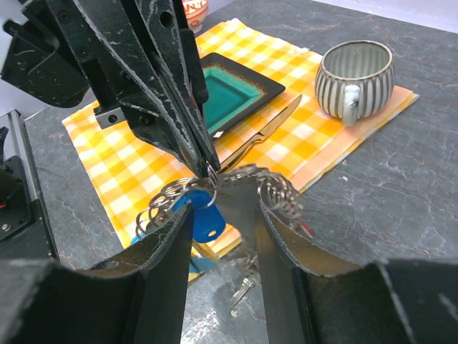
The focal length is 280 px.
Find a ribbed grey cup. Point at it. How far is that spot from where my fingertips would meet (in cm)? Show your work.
Where the fingertips would meet: at (224, 211), depth ≈ 14.9 cm
Ribbed grey cup: at (356, 68), depth ≈ 39.2 cm
Ahead = object depth - fingertip depth = 39.2 - 14.9 = 24.3 cm
Right of the fingertips ≈ 18.3 cm
Down from the fingertips ≈ -16.8 cm
Distance = sqrt(ahead^2 + right^2 + down^2) = sqrt(24.3^2 + 18.3^2 + (-16.8)^2) = 34.8 cm
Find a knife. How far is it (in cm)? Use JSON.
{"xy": [261, 137], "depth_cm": 41.4}
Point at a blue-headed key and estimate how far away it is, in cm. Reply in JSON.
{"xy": [209, 221], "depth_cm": 17.1}
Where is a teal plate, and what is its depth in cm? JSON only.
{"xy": [229, 89], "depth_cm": 49.3}
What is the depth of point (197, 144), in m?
0.141
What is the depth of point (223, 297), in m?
0.292
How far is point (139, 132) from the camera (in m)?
0.182
